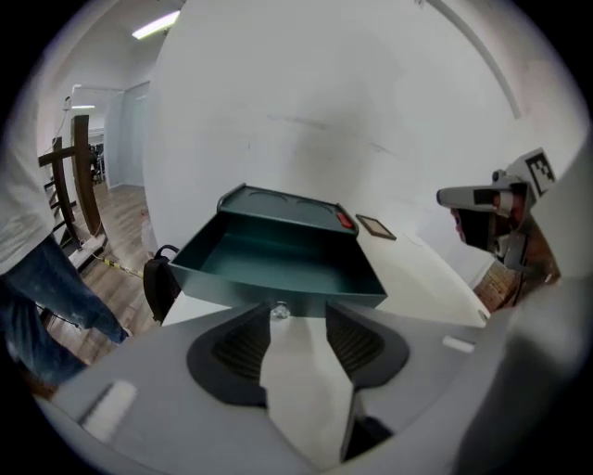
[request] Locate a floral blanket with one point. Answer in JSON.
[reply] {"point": null}
[request] Where in the image do you see the drawer, and how far from the camera (in m)? Answer in JSON.
[reply] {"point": [279, 264], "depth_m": 0.220}
[request] Point [383, 298] — depth (m)? Answer in JSON.
[reply] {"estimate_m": 0.139}
